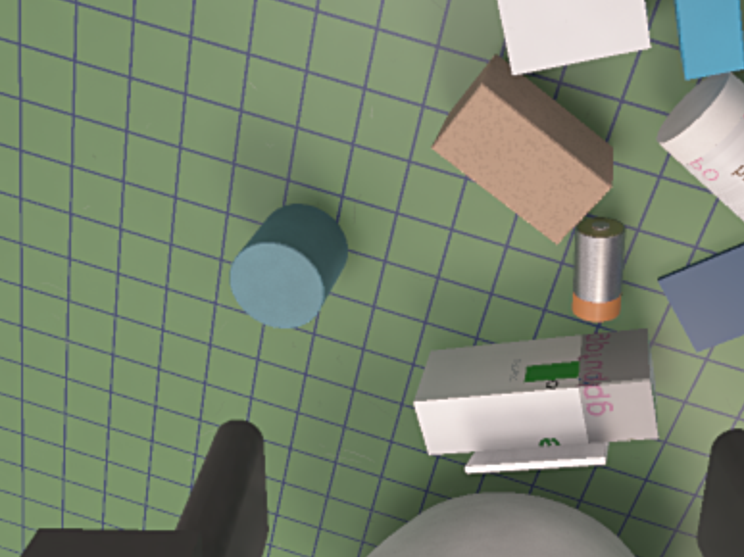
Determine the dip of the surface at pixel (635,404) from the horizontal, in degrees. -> 0°
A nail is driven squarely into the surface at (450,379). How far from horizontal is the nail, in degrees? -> 0°
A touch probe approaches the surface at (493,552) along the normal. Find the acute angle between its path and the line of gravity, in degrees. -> 77°
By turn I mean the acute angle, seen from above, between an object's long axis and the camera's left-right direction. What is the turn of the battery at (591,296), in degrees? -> 86°
